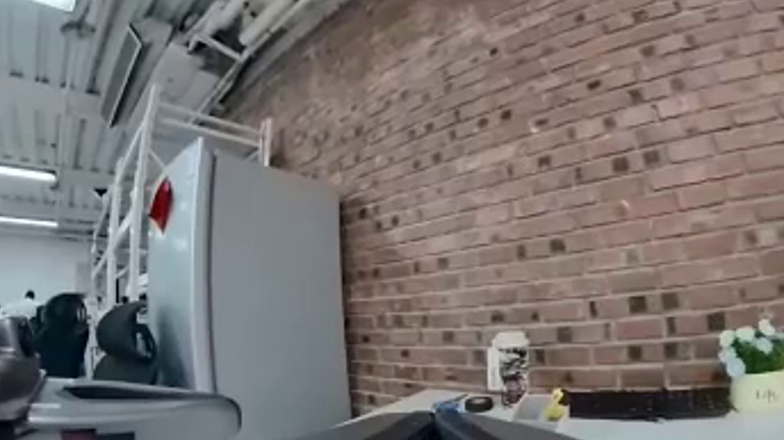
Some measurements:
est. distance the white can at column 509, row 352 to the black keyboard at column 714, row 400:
45.8 cm
